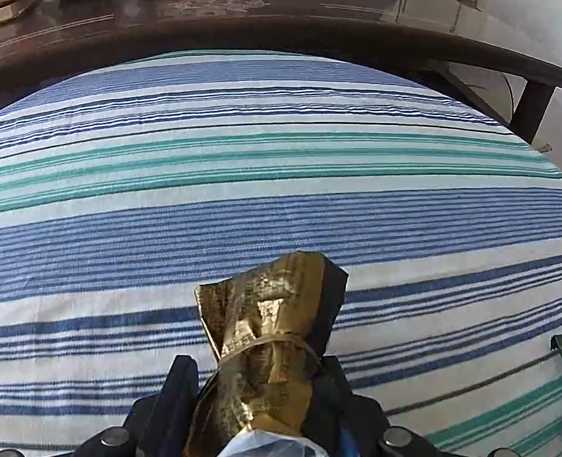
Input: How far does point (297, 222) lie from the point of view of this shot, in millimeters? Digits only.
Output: 195
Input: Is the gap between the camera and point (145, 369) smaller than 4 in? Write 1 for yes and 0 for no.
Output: 0
